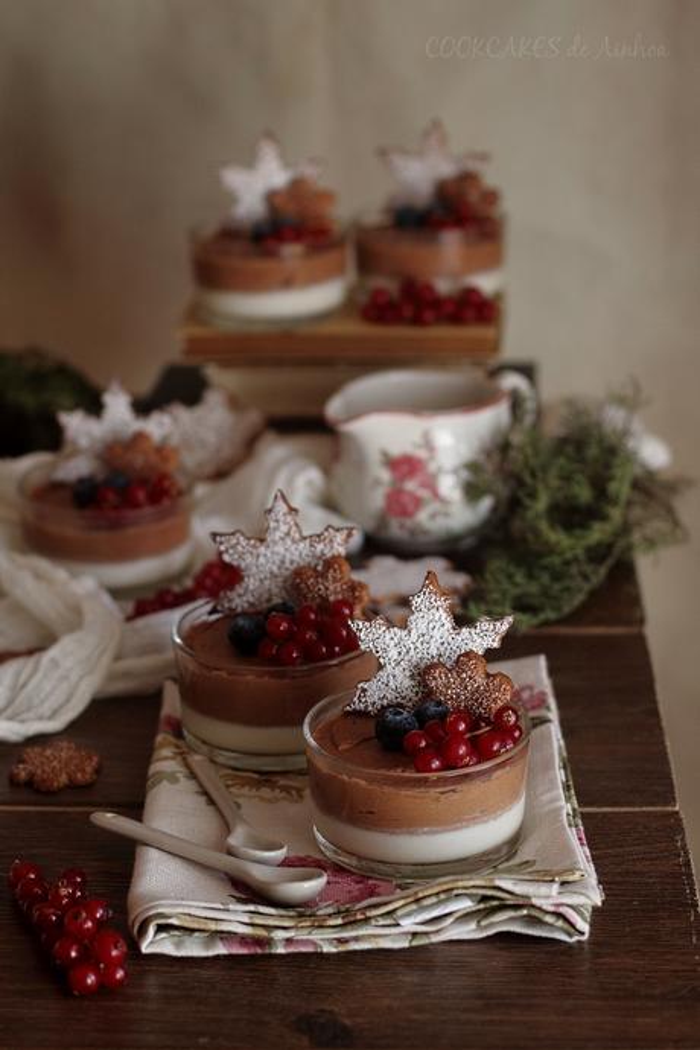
estimated width of the dessert in clear glass seen at x=420, y=749: 3.3 inches
camera proximity the white ceramic pitcher seen at x=417, y=451 vs the small glass cup seen at x=413, y=808: the small glass cup
estimated width of the white ceramic pitcher seen at x=417, y=451: 4.0 inches
the floral napkin seen at x=356, y=898 camera depth: 33.7 inches
